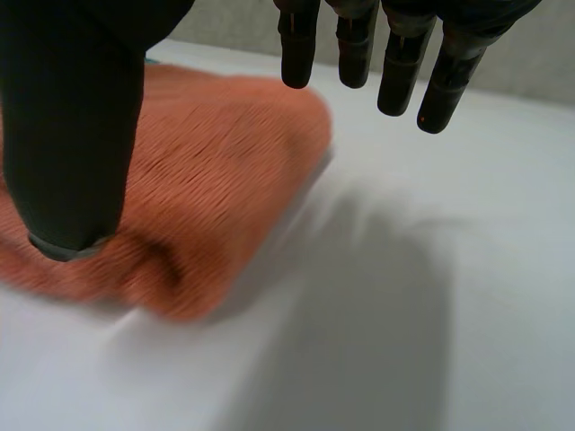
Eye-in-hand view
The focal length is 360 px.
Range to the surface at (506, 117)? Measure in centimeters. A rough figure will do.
46 cm

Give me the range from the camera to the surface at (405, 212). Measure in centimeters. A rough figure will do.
23 cm

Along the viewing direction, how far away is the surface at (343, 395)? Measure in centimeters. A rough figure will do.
14 cm

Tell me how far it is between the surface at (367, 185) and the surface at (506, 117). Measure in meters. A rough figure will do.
0.32 m

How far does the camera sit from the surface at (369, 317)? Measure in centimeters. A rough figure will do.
16 cm

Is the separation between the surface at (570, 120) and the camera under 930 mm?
yes

